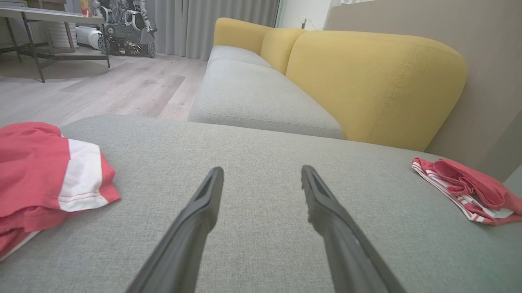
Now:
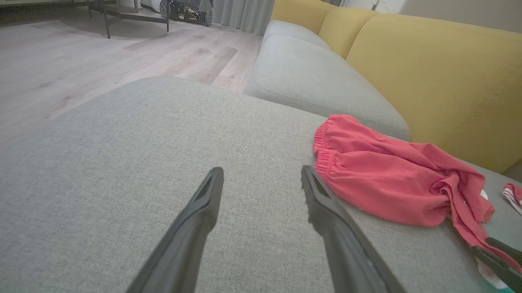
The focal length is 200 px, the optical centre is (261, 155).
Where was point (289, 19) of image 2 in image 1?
[231, 43]
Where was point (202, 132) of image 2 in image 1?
[132, 163]
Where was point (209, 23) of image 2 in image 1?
[152, 55]
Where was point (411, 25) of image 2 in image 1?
[330, 39]
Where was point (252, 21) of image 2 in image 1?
[196, 48]
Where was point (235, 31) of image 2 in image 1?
[181, 59]
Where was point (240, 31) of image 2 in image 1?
[186, 58]
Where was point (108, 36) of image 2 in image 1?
[42, 80]
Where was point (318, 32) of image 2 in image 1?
[259, 53]
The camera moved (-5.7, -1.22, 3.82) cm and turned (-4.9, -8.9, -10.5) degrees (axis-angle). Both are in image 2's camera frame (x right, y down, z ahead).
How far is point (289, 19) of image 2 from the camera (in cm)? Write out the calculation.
Match in image 1: (231, 43)
Lens distortion: small
Without the rotation = (231, 43) rotated by (4.9, 8.9, 10.5) degrees = (285, 19)
Shift in x = 285 - 289 = -4 px, too small to triangulate
Depth ≈ 244.0 cm
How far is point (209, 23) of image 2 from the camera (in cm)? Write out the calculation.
Match in image 1: (152, 55)
Lens distortion: small
Without the rotation = (152, 55) rotated by (4.9, 8.9, 10.5) degrees = (206, 24)
Shift in x = 206 - 209 = -3 px, too small to triangulate
Depth ≈ 280.9 cm
